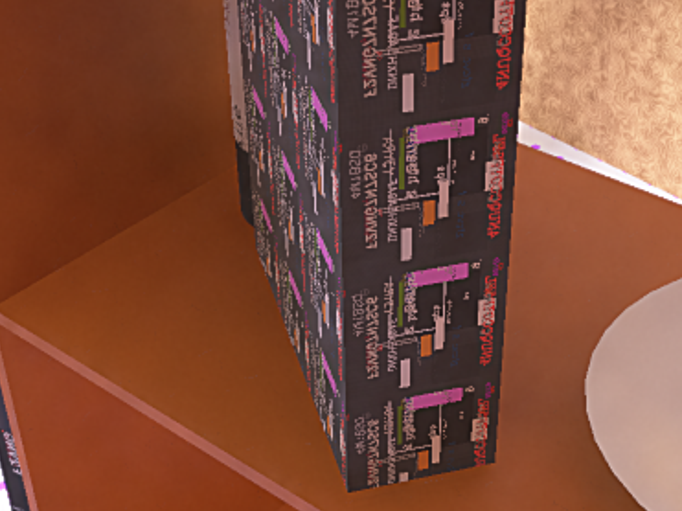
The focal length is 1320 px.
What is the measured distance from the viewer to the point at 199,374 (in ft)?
1.718

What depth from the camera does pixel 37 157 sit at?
55.2 centimetres

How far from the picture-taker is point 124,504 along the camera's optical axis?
2.244 feet

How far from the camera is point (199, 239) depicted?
601mm

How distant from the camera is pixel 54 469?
631 mm

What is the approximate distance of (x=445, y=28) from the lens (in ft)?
1.221

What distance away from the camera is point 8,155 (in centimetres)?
53.9

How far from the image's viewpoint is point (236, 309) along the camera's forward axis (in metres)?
0.558

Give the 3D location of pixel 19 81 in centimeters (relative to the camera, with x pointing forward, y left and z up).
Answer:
(53.0, 12.9, 6.9)

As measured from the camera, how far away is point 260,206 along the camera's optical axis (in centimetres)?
56.0
